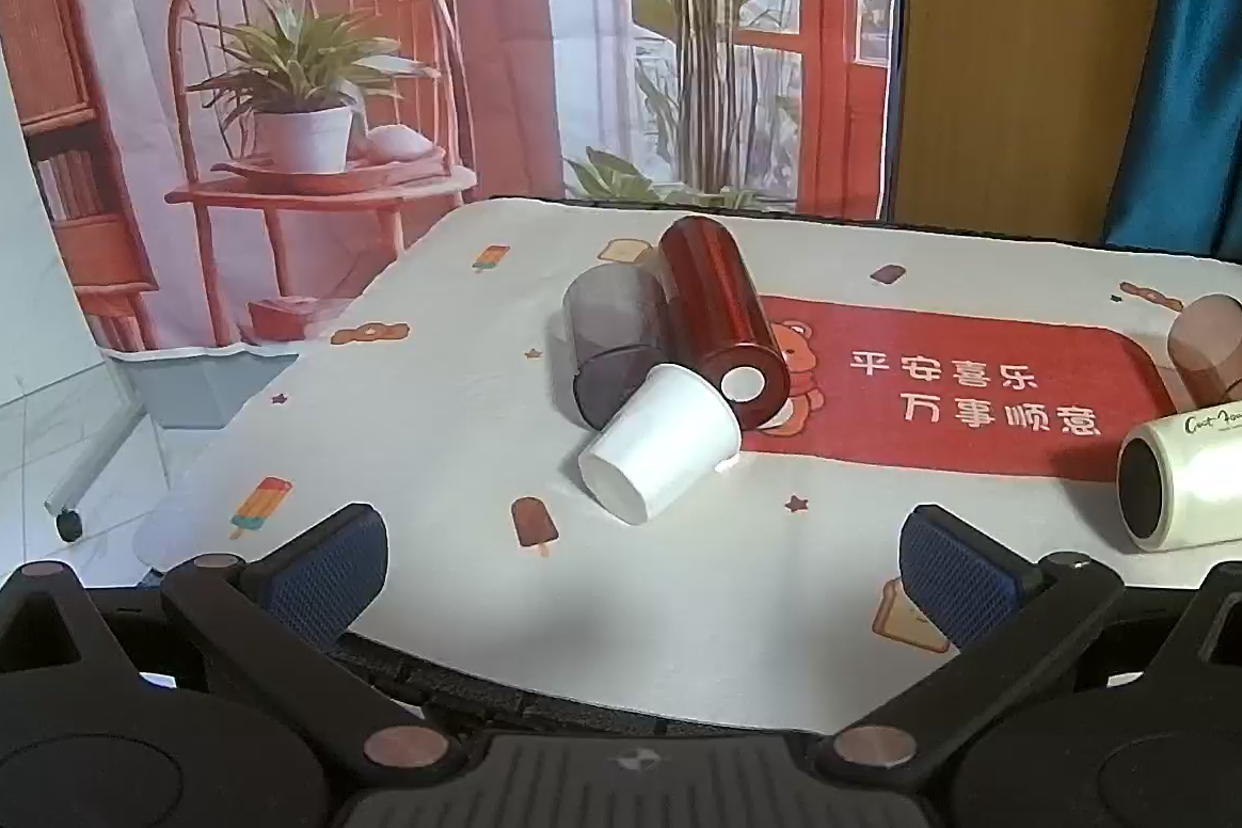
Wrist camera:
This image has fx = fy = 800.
Input: I'm wondering whether the small white cup at (674, 430) is less wide than 10cm.
A. Yes B. No
Output: A. Yes
Input: What depth does the camera see the small white cup at (674, 430) at?
A. 20.1cm B. 10.1cm C. 39.8cm
Output: C. 39.8cm
Input: From the image, estimate how long the small white cup at (674, 430) really is.
A. 18.5cm B. 40.7cm C. 89.5cm D. 8.4cm
Output: D. 8.4cm
